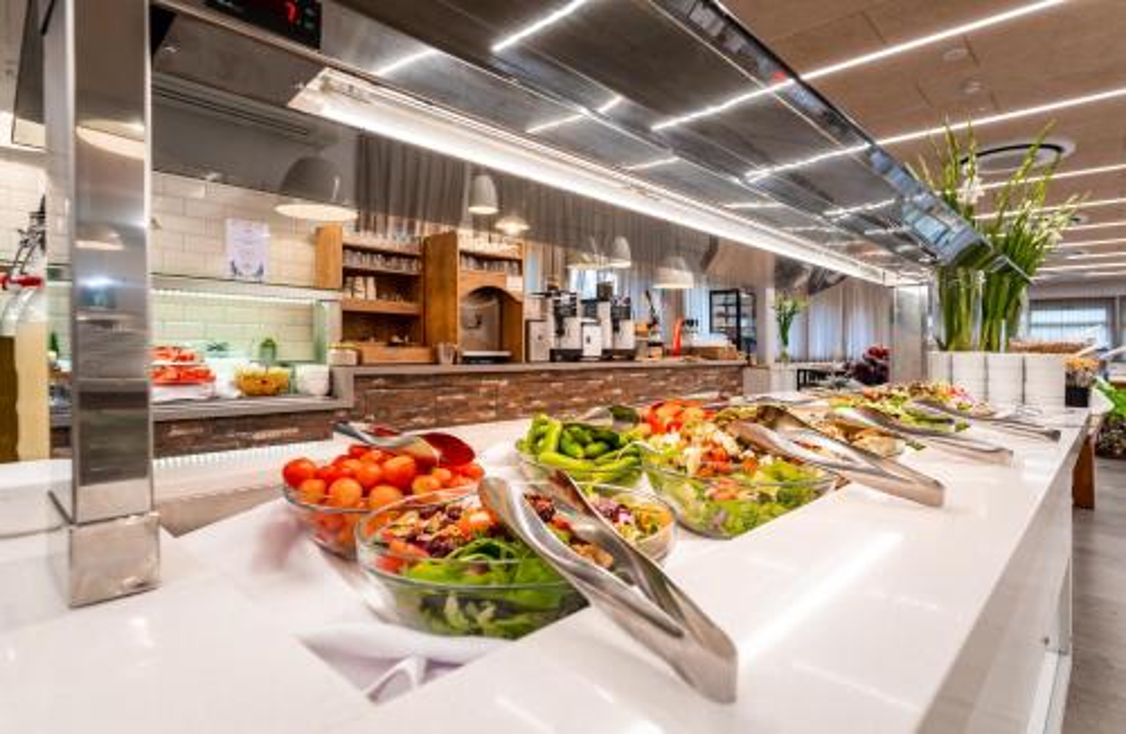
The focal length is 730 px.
relative depth the glass salad bowl at pixel <458, 570> wrt the stainless steel serving tong at pixel <624, 588> = 8.8 cm
the spot at pixel <739, 498>-the spot at pixel <591, 541> closer to camera = the spot at pixel <591, 541>
the stainless steel serving tong at pixel <624, 588> → the glass salad bowl at pixel <458, 570> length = 16.4 cm
estimated 3D distance, the spot at pixel <591, 541> to the spot at pixel <739, 498> = 31.8 cm
depth reading for the spot at pixel <93, 379> = 64.4 cm
the spot at pixel <93, 379>–the spot at pixel <93, 266> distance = 9.9 cm
